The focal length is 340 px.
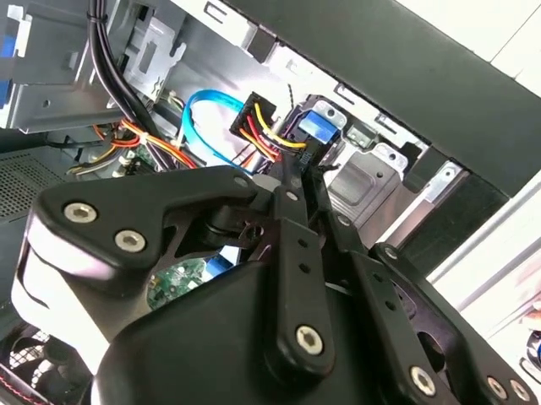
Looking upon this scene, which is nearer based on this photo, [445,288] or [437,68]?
[437,68]

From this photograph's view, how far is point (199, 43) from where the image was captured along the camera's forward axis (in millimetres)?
326

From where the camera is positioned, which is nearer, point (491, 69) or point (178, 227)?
point (178, 227)

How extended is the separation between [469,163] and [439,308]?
68 mm

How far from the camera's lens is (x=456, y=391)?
82 mm

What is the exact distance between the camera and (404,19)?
129 millimetres

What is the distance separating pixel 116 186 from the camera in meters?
0.082

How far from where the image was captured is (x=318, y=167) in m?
0.168

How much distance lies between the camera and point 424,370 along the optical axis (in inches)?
2.69

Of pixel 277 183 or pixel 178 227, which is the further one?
pixel 277 183

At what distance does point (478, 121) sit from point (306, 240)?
0.093 meters

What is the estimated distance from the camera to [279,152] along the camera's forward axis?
175 mm

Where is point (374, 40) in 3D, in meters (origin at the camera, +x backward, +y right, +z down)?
(-0.133, 0.042, -0.065)

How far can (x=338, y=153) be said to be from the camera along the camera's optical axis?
170 mm

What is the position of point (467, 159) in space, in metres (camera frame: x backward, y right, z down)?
(-0.137, 0.081, -0.017)

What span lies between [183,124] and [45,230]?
0.125 metres

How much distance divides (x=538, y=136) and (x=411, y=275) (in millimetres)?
77
